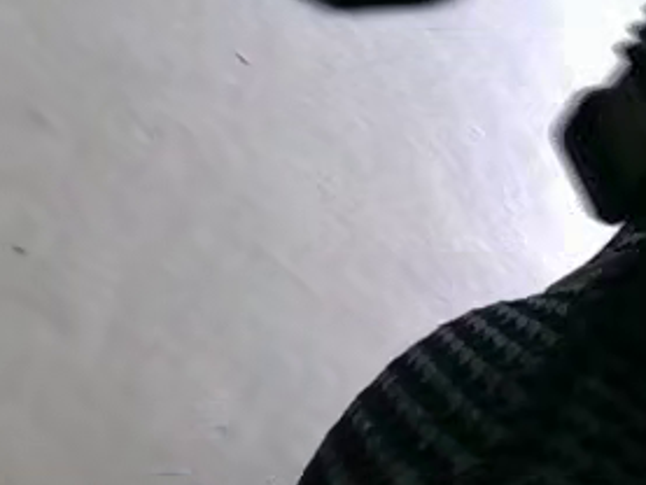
What's the distance to pixel (467, 416) from the camera position?

about 7.6 centimeters

Can you measure pixel (500, 68) to pixel (497, 117)?

about 3.1 centimeters

Report the depth value at pixel (528, 301).

about 9.0 centimeters

is pixel (497, 117) nearer to camera compared to pixel (467, 385)

nope

